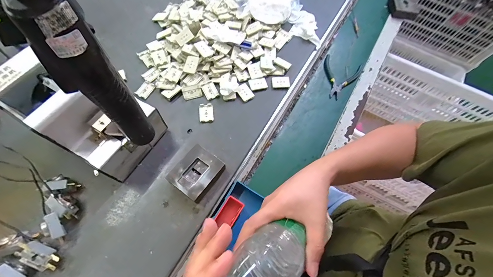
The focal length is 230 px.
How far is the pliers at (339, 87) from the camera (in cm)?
56.3
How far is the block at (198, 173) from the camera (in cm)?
40.2
